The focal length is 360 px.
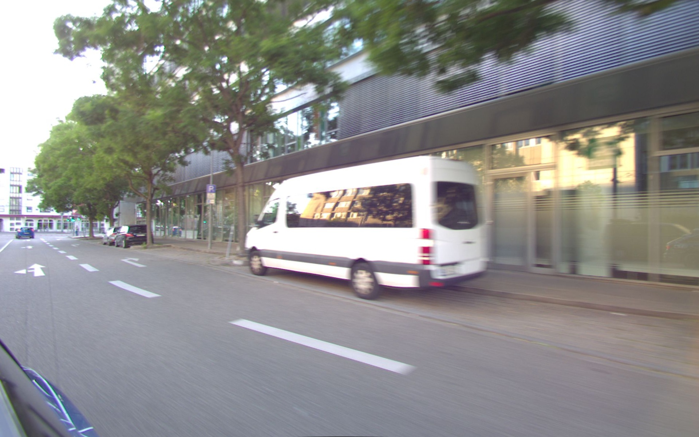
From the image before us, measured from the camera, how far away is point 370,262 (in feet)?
23.3

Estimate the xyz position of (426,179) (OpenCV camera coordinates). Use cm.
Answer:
(135, -60, 595)

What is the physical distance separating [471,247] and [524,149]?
493 centimetres

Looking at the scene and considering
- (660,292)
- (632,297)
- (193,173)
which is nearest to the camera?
(632,297)

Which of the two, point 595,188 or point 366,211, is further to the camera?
point 595,188

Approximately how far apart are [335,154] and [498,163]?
569cm

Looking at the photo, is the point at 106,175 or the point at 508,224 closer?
the point at 508,224

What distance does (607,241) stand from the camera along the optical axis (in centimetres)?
816

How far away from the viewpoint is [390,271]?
6.34 m

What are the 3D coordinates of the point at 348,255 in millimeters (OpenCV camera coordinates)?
(79, 736, 7203)

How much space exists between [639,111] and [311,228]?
7.46m

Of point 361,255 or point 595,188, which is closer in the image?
point 361,255

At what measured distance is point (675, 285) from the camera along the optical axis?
7.20 metres

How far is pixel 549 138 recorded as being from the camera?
9.79m

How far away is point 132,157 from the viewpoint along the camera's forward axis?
12.0 meters

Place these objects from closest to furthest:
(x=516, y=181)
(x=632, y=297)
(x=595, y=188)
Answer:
1. (x=632, y=297)
2. (x=595, y=188)
3. (x=516, y=181)

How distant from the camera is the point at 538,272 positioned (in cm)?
914

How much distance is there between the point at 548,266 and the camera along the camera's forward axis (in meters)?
9.65

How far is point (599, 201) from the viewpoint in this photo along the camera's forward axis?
844 centimetres

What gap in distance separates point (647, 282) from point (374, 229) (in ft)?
19.4

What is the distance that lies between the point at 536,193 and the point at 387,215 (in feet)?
13.1

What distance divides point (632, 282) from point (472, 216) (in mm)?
4294

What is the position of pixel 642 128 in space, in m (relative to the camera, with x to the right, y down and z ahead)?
(6.87, -1.99, 8.37)
